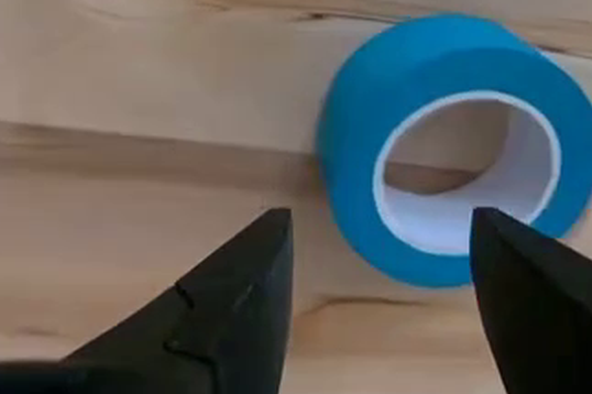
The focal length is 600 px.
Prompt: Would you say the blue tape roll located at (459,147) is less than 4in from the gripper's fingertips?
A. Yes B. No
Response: A. Yes

